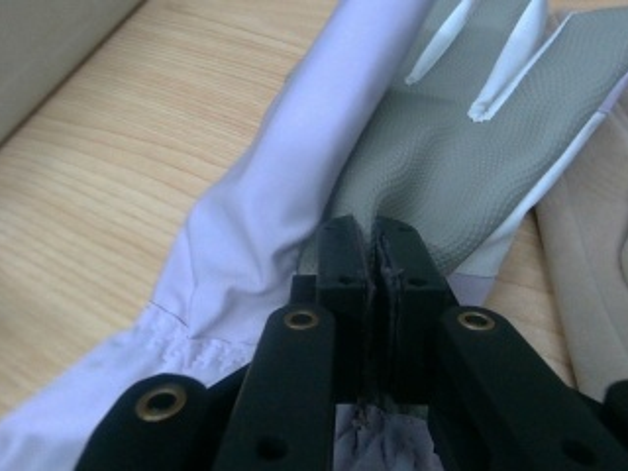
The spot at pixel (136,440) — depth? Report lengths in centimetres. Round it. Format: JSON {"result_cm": 5}
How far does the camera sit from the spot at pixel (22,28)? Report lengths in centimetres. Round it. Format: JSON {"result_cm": 22}
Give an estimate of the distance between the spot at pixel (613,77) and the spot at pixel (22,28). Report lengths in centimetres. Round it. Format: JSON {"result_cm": 26}
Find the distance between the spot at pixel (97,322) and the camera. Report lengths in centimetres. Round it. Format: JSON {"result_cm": 16}
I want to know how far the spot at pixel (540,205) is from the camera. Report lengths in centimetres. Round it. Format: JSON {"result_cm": 14}
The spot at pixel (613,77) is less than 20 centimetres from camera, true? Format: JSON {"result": true}
